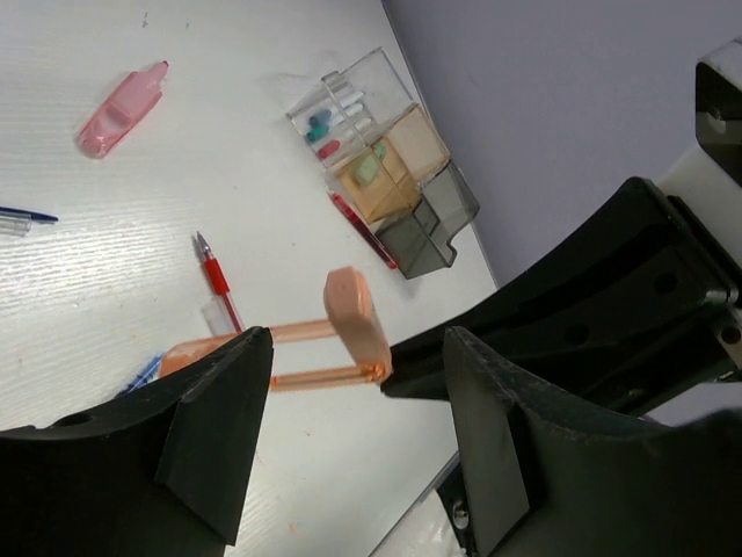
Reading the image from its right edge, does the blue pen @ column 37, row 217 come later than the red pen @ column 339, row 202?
yes
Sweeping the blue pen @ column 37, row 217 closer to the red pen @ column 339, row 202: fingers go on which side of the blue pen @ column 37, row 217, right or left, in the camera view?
left
